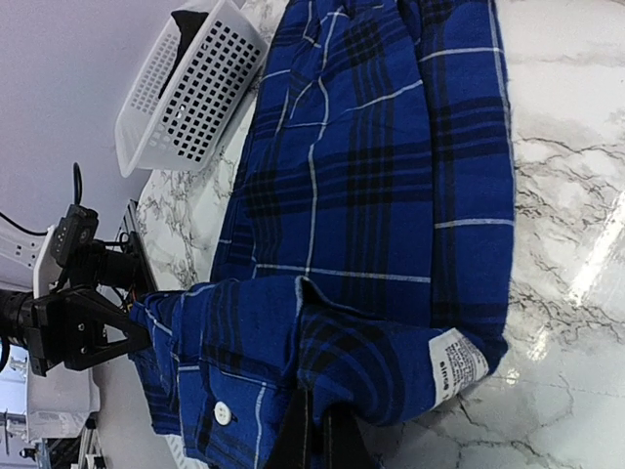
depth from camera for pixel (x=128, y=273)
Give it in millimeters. 502 mm
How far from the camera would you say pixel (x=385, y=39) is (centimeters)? 22 cm
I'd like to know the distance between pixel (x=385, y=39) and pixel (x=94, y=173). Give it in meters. 0.64 m
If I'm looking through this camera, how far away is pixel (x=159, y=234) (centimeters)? 50 cm
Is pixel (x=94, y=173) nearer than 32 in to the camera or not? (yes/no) yes
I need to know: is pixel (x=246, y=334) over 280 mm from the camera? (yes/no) no
